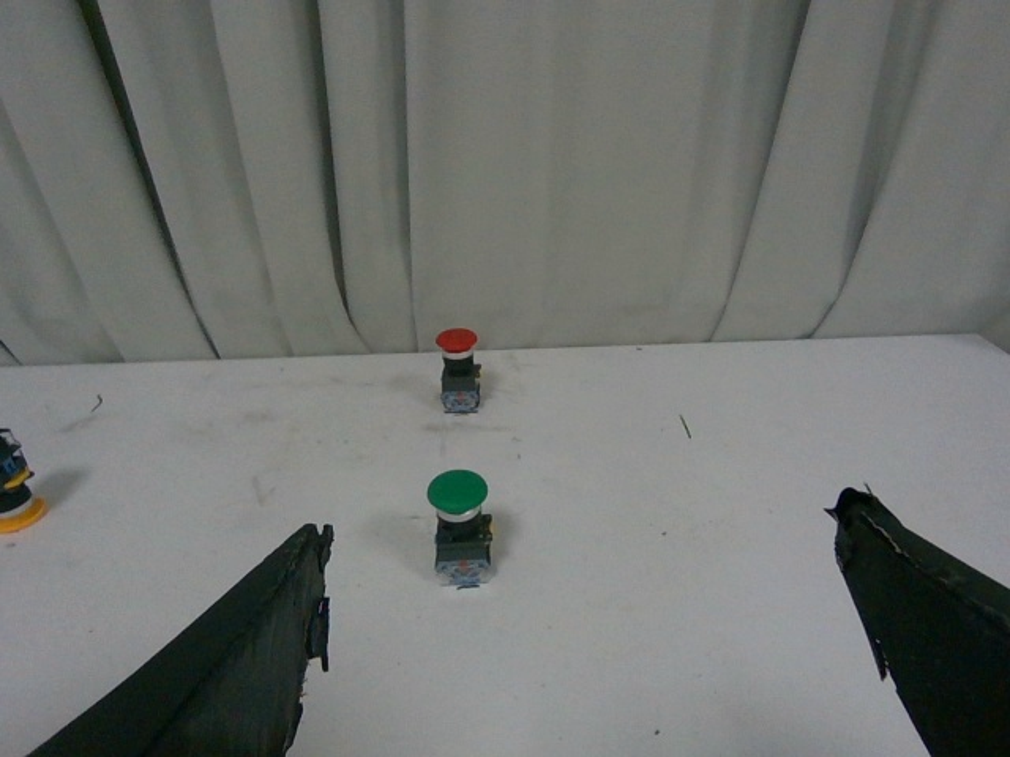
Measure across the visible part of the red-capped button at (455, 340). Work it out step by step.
Physical span ≈ 3.7 cm
Edges: (436, 340), (475, 340)
Span in pixels = 475 − 436 = 39 px
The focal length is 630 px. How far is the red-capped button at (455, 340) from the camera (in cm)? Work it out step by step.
Depth = focal length × physical span / span in pixels = 630 × 3.7 / 39 = 59.8 cm
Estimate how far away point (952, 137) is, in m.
0.574
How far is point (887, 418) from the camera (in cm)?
58.9
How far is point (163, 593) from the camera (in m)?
0.433
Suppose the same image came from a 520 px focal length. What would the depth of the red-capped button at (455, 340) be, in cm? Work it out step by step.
Depth = focal length × physical span / span in pixels = 520 × 3.7 / 39 = 49.3 cm
